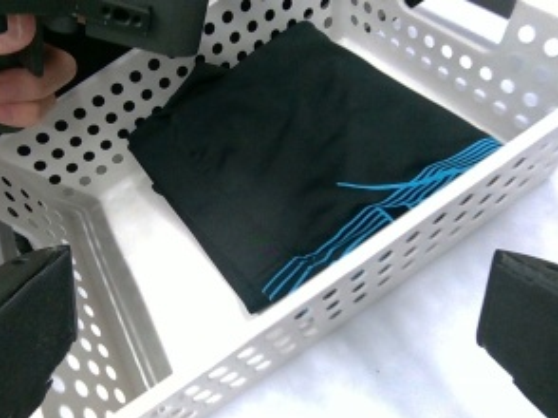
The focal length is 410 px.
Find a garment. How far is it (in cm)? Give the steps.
Position in the image: (298, 122)
Endpoints: (187, 224), (380, 74)
Apparent span = √((380 - 187)² + (224 - 74)²) = 244 px
Physical span ≈ 16.8 cm
Distance from the camera = focal length · physical span / apparent span = 410 · 16.8 / 244 = 28.2 cm
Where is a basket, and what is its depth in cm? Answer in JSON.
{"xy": [171, 348], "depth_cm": 25.1}
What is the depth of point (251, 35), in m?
0.30
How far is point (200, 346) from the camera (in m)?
0.24
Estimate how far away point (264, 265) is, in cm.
22.5
